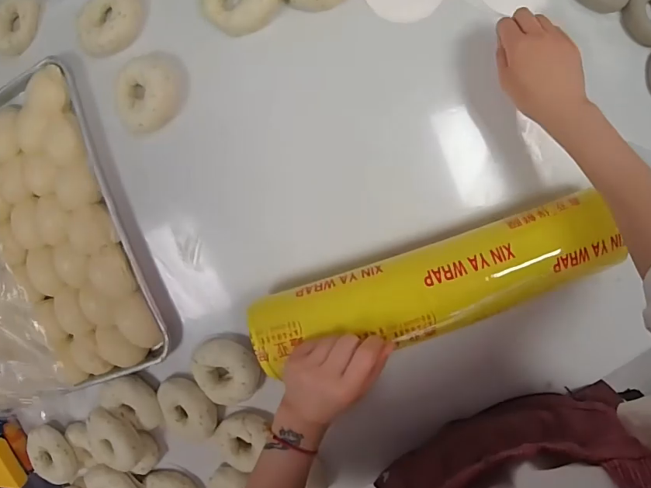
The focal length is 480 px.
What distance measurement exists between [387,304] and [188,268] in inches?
9.86

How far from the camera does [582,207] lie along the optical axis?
0.46 metres

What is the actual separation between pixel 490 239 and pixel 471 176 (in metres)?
0.09

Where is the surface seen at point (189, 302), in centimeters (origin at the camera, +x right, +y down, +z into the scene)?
(-17.2, 7.7, 58.0)

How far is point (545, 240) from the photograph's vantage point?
17.77 inches

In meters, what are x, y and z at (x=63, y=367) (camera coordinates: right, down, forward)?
(-0.358, 0.177, 0.563)

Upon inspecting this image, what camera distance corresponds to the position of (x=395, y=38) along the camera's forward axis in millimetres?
489

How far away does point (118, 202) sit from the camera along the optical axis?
53.8 cm

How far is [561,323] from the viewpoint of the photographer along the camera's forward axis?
1.807ft

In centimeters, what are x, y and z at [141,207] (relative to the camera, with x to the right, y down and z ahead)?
(-22.4, -3.7, 54.7)

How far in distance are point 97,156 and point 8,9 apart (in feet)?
0.85

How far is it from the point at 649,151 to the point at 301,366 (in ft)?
1.66

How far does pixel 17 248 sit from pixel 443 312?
535 millimetres

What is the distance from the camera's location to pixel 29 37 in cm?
49.6

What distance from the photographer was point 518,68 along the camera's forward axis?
1.300 ft

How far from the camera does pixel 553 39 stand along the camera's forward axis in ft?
1.26

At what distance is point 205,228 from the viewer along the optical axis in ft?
1.80
